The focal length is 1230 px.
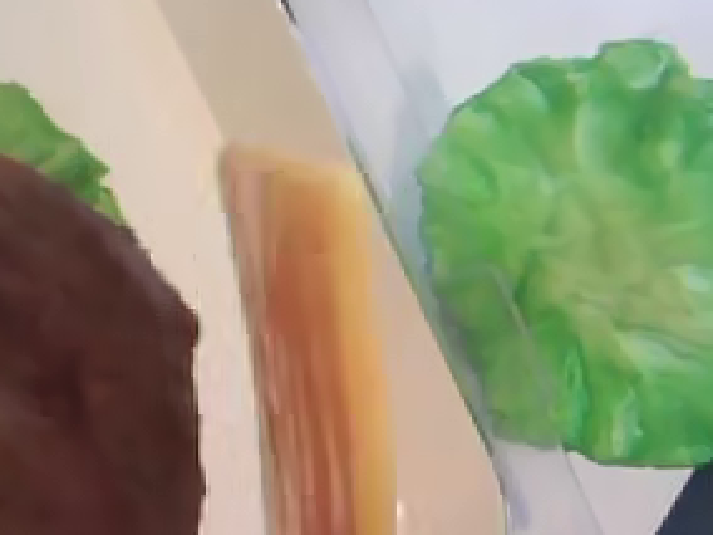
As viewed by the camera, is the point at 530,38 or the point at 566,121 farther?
the point at 530,38

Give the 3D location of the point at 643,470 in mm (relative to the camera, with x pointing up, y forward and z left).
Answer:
(-63, 378, -89)

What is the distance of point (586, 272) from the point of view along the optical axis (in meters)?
0.303

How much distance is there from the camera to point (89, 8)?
0.793 feet

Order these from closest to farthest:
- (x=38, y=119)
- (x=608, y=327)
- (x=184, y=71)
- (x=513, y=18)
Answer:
(x=38, y=119), (x=184, y=71), (x=608, y=327), (x=513, y=18)

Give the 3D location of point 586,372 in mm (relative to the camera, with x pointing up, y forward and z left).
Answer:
(-27, 319, -60)

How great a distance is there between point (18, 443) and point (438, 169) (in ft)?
0.500

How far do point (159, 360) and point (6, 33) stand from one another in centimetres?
7.6

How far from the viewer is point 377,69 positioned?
306mm

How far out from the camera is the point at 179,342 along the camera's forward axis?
0.628 feet

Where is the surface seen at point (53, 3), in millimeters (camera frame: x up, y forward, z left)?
(50, 236, 57)

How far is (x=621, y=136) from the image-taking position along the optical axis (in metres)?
0.282

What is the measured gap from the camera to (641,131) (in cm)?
27.9

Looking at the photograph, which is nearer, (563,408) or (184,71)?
(184,71)

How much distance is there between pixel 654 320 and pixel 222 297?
0.111 m

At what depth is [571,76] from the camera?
0.280m

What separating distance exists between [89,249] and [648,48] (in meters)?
0.145

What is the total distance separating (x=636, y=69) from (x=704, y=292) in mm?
58

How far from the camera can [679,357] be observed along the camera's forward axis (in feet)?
1.003

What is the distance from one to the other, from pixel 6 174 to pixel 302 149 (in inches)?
3.66

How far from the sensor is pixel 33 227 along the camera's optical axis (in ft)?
0.580

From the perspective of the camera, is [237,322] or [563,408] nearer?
[237,322]

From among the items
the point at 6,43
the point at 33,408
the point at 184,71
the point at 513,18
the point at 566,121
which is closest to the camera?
the point at 33,408
